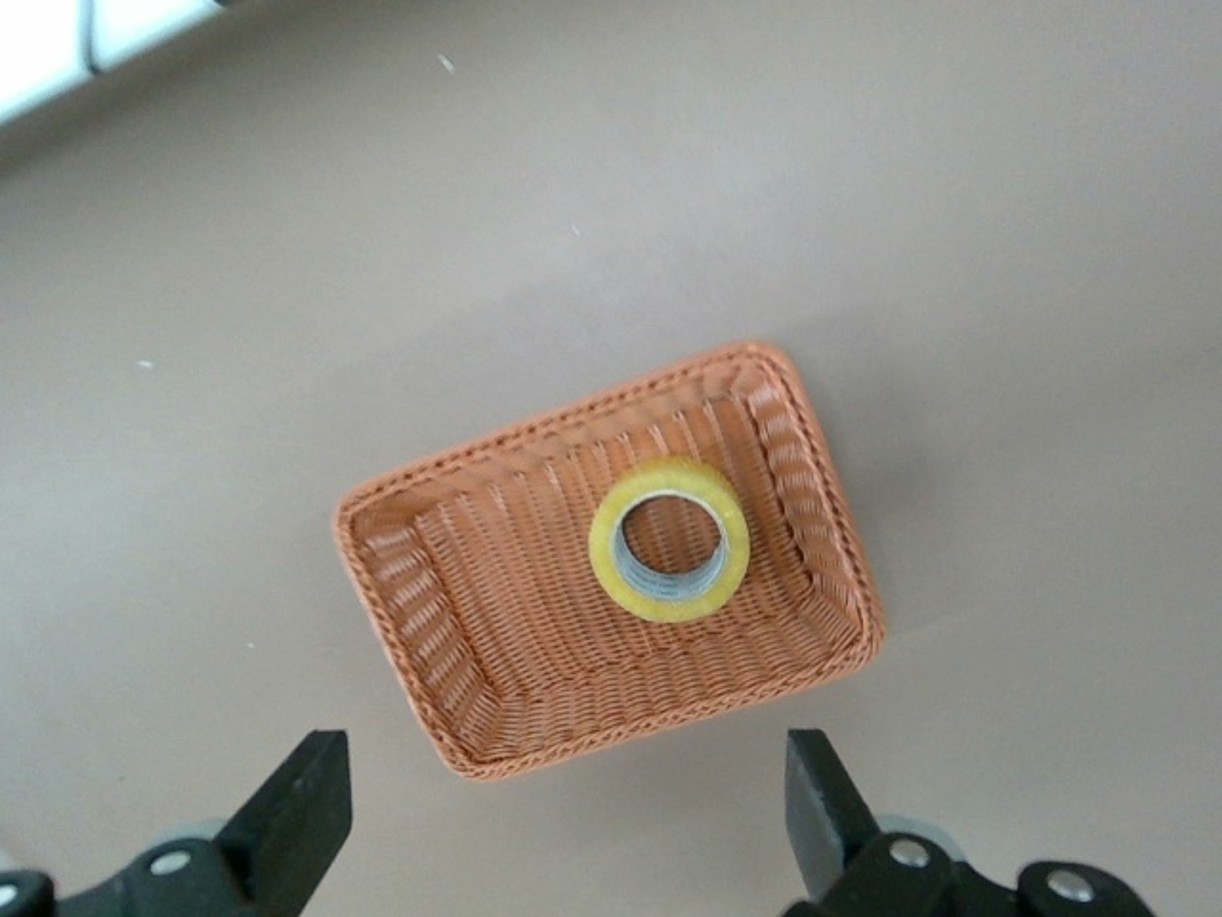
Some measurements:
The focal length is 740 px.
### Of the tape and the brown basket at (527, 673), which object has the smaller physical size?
the tape

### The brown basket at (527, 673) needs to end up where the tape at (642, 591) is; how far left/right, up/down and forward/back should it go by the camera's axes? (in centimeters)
9.0 cm right, 7.9 cm up, 7.3 cm back

